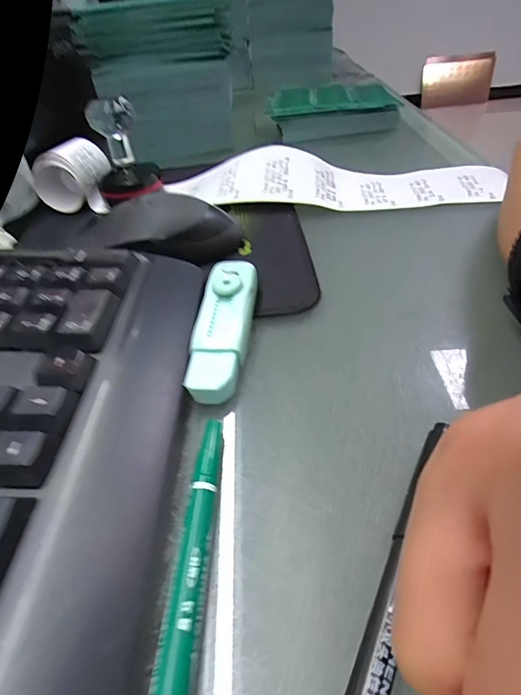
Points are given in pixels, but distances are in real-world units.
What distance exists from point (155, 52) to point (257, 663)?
0.735 meters

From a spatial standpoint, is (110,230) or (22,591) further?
(110,230)

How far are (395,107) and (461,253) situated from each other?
0.230 m

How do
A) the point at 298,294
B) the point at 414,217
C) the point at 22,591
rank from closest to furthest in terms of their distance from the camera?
the point at 22,591, the point at 298,294, the point at 414,217

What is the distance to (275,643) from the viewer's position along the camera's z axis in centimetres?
54.4

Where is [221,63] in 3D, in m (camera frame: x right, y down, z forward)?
(-0.038, -0.273, 0.377)

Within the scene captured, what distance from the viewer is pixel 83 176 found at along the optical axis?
1.057ft

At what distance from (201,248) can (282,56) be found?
558 millimetres

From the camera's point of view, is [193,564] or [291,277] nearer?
[193,564]

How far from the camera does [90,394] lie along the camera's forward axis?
0.496 ft

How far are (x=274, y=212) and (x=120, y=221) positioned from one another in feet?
0.370

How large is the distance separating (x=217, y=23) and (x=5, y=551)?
1.424 feet

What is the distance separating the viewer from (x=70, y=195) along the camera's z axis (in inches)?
12.66

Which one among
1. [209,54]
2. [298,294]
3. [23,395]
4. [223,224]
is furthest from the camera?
[209,54]

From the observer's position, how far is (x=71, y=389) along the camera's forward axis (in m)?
0.148

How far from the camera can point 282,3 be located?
63.3 cm

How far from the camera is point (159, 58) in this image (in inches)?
15.10

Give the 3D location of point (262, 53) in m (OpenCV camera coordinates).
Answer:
(0.004, -0.477, 0.638)

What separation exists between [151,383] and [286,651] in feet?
1.831

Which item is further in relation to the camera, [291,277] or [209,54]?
[209,54]

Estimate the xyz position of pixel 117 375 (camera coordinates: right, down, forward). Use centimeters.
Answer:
(-5.8, 1.1, 16.0)

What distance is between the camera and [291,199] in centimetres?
29.7

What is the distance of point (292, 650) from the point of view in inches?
21.24
